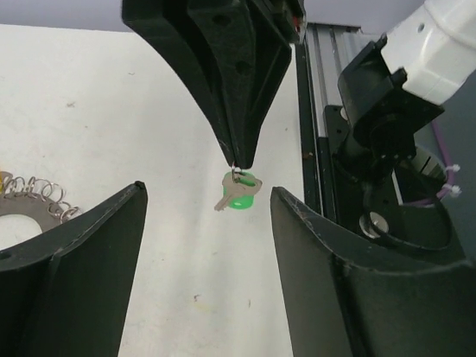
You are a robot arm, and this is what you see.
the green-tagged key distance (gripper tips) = 74 millimeters
